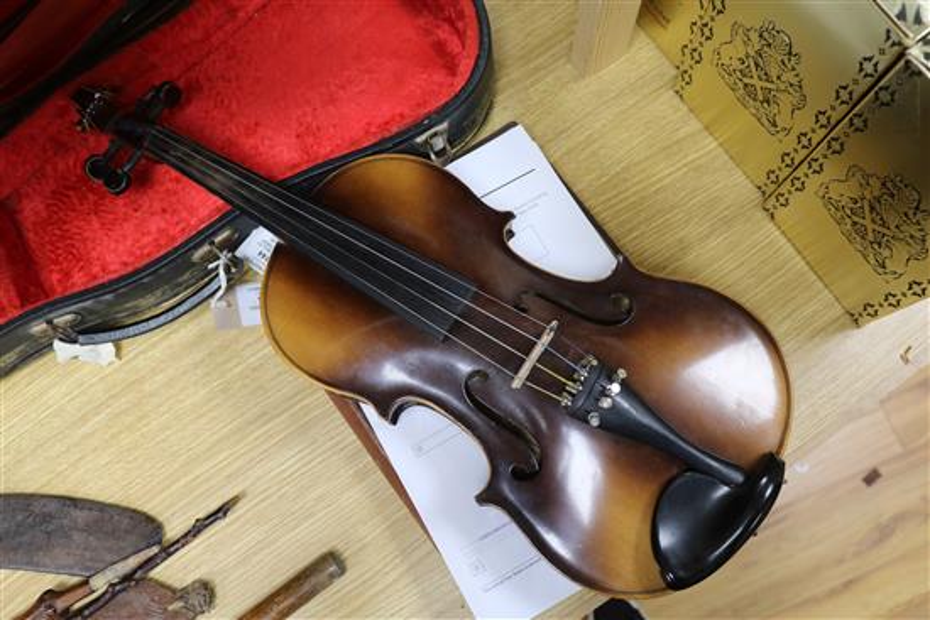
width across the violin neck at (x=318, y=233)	3.2cm
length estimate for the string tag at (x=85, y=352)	4.5cm
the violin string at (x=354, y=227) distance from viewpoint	71.4cm
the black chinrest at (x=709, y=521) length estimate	9.5cm
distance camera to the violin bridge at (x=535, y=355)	68.8cm
